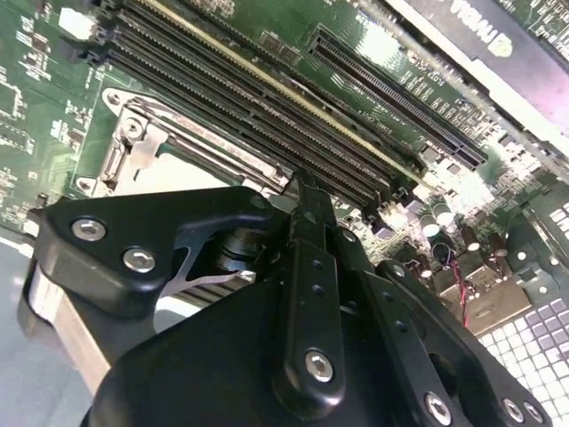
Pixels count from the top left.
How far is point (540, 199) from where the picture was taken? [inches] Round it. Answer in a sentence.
Point (540, 199) sits 7 inches from the camera.
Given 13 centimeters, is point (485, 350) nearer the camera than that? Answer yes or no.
yes
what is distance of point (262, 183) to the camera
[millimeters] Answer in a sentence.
In camera coordinates, point (262, 183) has a depth of 175 millimeters.
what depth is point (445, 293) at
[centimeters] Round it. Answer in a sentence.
From the viewpoint of this photo, point (445, 293) is 20 centimeters away.
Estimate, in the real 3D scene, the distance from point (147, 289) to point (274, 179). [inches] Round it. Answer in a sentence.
The segment joining point (147, 289) and point (274, 179) has a length of 4 inches.
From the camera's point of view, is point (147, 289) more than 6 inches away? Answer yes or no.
no
